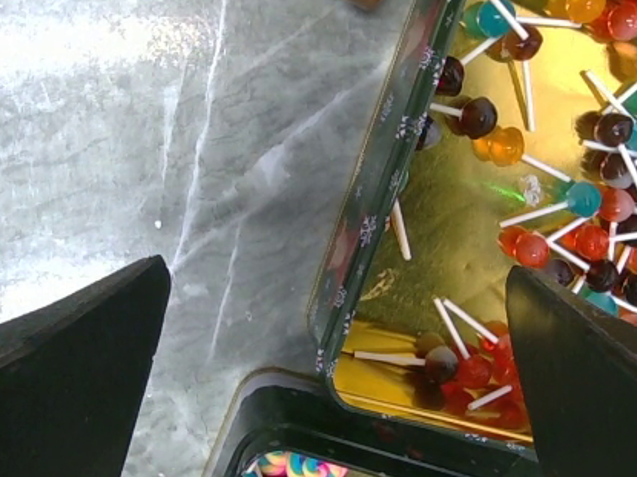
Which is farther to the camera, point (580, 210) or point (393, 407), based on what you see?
point (580, 210)

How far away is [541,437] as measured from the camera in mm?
119

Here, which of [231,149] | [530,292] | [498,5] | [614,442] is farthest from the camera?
[231,149]

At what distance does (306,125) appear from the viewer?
22.7 cm

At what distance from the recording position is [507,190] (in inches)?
9.40

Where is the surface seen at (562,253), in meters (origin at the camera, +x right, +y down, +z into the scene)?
(0.101, 0.006, 0.243)

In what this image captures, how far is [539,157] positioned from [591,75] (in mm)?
38

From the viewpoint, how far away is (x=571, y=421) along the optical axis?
0.10 m

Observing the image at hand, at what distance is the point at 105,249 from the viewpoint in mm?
229

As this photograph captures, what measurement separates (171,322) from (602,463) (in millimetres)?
180

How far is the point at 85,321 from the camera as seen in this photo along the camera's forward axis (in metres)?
0.11

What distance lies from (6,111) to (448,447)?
19.9cm

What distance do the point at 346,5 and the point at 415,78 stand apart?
0.05 metres

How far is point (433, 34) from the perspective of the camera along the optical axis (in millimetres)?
181

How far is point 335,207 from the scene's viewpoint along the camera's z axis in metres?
0.24

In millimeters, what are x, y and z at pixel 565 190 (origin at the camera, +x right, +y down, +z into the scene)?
(102, -20, 241)

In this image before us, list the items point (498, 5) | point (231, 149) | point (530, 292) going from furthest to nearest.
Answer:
point (231, 149) > point (498, 5) > point (530, 292)

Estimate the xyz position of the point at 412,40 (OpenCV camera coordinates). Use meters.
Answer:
(0.033, -0.069, 0.205)

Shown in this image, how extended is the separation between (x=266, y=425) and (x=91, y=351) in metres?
0.11

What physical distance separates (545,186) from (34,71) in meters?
0.20

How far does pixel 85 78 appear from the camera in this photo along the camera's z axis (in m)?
0.21

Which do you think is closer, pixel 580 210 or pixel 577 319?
pixel 577 319

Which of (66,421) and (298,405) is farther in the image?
(298,405)
